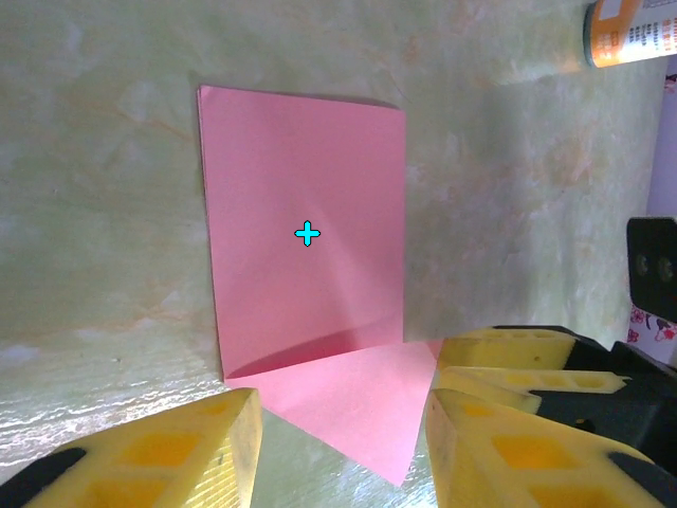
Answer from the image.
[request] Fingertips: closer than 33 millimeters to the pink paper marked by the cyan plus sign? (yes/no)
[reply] No.
